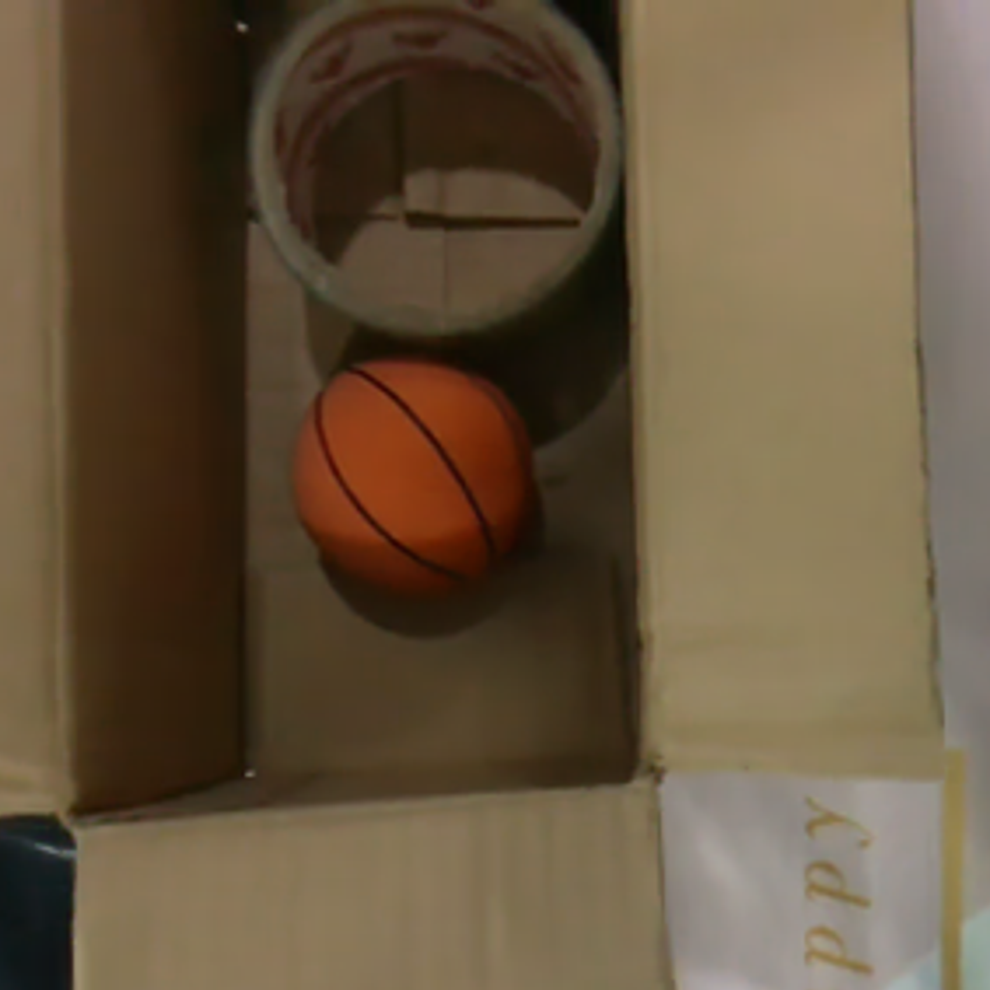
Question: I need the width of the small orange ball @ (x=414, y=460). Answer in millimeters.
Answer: The small orange ball @ (x=414, y=460) has a width of 57 millimeters.

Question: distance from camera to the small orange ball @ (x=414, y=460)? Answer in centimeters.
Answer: The small orange ball @ (x=414, y=460) sits 37.1 centimeters from the camera.

